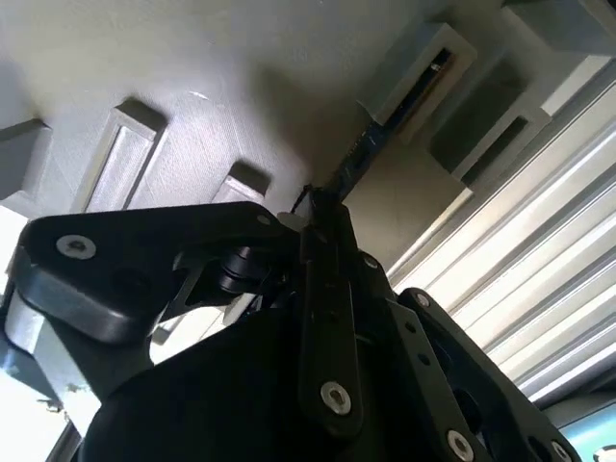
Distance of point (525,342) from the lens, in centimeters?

22.0 cm.

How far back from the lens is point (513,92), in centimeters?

14.3 cm.

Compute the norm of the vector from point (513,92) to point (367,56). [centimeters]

5.8 cm.

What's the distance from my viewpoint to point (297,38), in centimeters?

13.5 cm.

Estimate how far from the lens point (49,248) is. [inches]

2.7 in.

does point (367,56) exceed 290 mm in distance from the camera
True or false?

False.

